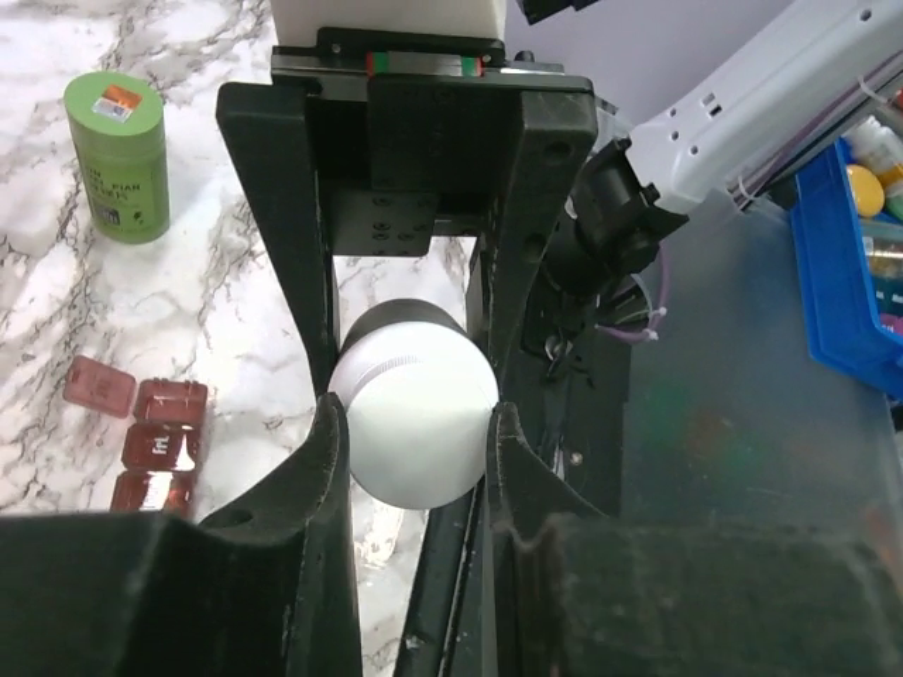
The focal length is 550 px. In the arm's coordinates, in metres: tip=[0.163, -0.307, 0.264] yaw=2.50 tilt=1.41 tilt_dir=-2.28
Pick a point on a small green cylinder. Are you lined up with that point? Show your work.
Small green cylinder: pixel (114, 112)
Where the gripper would land if lowered vertically: (431, 414)
Error right in the image ≈ -0.151 m
Error up in the image ≈ 0.213 m
Image right, in the arm's axes = (cos(yaw), sin(yaw)) = (cos(2.50), sin(2.50)) = (-0.801, 0.598)
Image up, in the arm's axes = (-sin(yaw), cos(yaw)) = (-0.598, -0.801)
Move = error right × image right + error up × image up = -0.151 × (-0.801, 0.598) + 0.213 × (-0.598, -0.801) = (-0.006, -0.261) m
Goal = tip + move = (0.163, -0.307) + (-0.006, -0.261) = (0.157, -0.568) m
Length of the move = √((-0.006)² + (-0.261)²) = 0.261 m
Lined up (within 0.02 m)? 0.261 ≥ 0.02, so no
